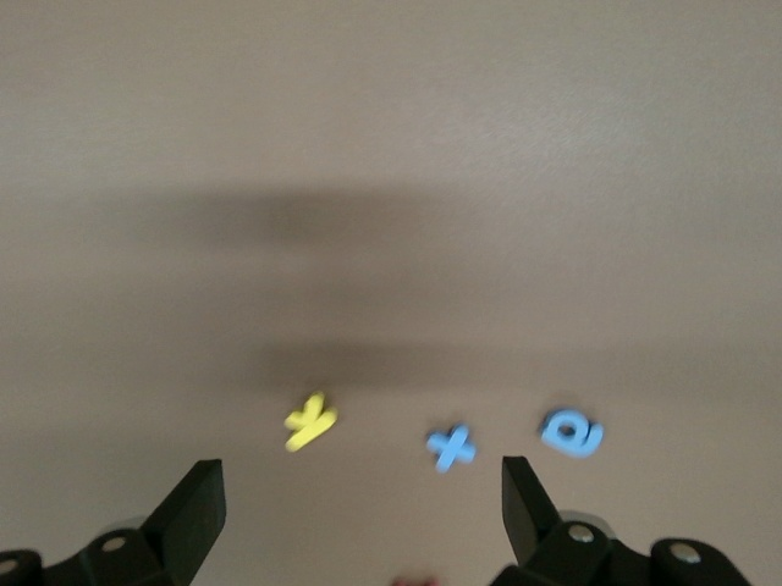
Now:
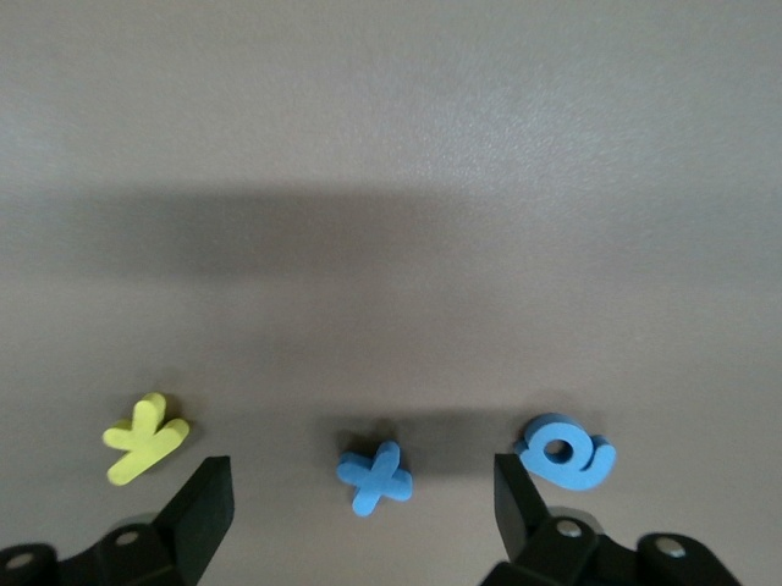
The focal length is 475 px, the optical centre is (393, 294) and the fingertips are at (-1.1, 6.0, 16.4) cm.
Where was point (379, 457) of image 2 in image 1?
[454, 434]
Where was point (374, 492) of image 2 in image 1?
[449, 458]
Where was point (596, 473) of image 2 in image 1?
[590, 445]
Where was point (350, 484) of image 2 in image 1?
[433, 452]
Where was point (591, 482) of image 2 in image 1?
[586, 452]
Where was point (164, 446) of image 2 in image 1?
[321, 426]
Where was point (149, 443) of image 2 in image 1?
[312, 425]
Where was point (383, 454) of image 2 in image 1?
[456, 432]
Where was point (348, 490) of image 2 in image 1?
[433, 456]
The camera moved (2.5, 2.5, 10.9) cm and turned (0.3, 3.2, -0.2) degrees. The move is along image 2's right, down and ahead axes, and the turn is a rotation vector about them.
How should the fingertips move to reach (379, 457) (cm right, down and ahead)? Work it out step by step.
Same point in image 1: (454, 434)
Lens distortion: small
Without the rotation = (454, 434) rotated by (-0.3, -3.2, 0.2) degrees = (427, 436)
Parallax in x = 427 - 379 = 48 px
Pixels from centre = 427 - 393 = 34 px
Depth = (focal length * move right - pixels from centre * move ahead) / parallax = (475 * 2.5 - 34 * 10.9) / 48 = (1187.5 - 370.6) / 48 = 816.9 / 48 = 17.0 cm
Right of the camera = (x - centre x) * depth / focal length = (379 - 393) * 17.0 / 475 = -0.5 cm
Down from the camera = (y - centre y) * depth / focal length = (457 - 294) * 17.0 / 475 = 5.8 cm
From the fingertips = (right, down, depth) - fingertips = (-0.5, 5.8, 17.0) - (-1.1, 6.0, 16.4) = (0.6, -0.2, 0.6) cm
Would the fingertips close on that exact spot? maybe
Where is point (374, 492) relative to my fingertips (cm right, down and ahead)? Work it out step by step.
Same point in image 1: (449, 458)
Lens distortion: small
Without the rotation = (449, 458) rotated by (-0.3, -3.2, 0.2) degrees = (422, 460)
Parallax in x = 422 - 374 = 48 px
Pixels from centre = 422 - 393 = 29 px
Depth = (focal length * move right - pixels from centre * move ahead) / parallax = (475 * 2.5 - 29 * 10.9) / 48 = (1187.5 - 316.1) / 48 = 871.4 / 48 = 18.2 cm
Right of the camera = (x - centre x) * depth / focal length = (374 - 393) * 18.2 / 475 = -0.7 cm
Down from the camera = (y - centre y) * depth / focal length = (492 - 294) * 18.2 / 475 = 7.6 cm
From the fingertips = (right, down, depth) - fingertips = (-0.7, 7.6, 18.2) - (-1.1, 6.0, 16.4) = (0.4, 1.6, 1.8) cm
Would the fingertips close on that exact spot? no
